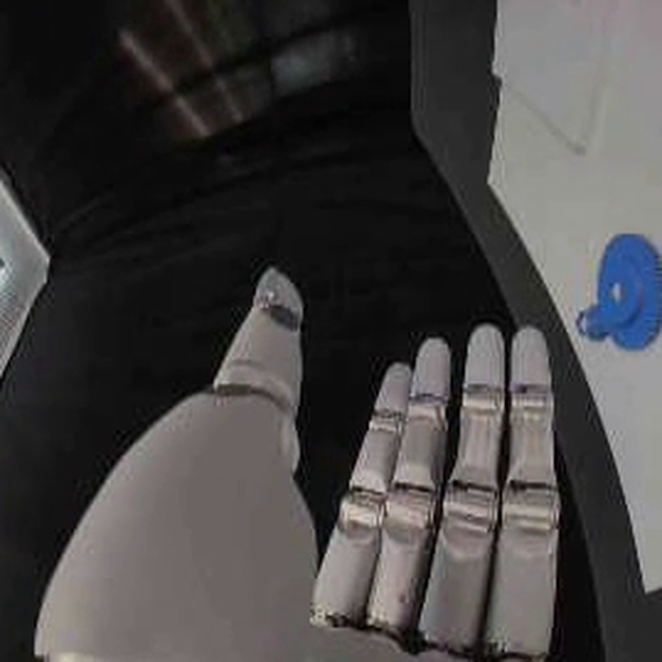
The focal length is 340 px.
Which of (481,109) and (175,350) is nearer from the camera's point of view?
(481,109)

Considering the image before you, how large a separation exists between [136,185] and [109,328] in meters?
0.550

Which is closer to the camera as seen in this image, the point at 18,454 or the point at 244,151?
the point at 18,454

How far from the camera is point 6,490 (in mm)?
692

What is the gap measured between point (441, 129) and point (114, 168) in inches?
49.87

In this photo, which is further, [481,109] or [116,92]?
[116,92]

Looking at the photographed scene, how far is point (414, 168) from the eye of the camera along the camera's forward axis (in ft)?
3.595

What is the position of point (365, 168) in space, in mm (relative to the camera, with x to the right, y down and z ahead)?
(122, -451, 1131)

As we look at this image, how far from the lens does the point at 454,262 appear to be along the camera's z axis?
84.5cm

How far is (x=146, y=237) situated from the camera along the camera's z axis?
120.1 centimetres

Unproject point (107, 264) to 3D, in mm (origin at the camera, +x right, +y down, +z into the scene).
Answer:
(-898, -263, 1186)

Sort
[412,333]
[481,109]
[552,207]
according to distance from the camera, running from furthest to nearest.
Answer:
[412,333] → [481,109] → [552,207]

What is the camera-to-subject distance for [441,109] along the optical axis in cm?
49.0

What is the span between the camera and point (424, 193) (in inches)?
39.98

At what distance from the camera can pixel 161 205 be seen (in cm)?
126.1

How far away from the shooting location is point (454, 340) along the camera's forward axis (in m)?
0.718

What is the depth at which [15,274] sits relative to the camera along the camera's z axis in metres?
1.189

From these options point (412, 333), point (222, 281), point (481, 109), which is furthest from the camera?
point (222, 281)

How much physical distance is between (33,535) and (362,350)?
3.223 feet

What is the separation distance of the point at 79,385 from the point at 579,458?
1188 millimetres

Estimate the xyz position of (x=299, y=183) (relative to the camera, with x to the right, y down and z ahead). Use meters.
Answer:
(-0.104, -0.416, 1.146)

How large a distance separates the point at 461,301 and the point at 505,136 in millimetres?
475

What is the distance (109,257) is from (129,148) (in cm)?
36.5
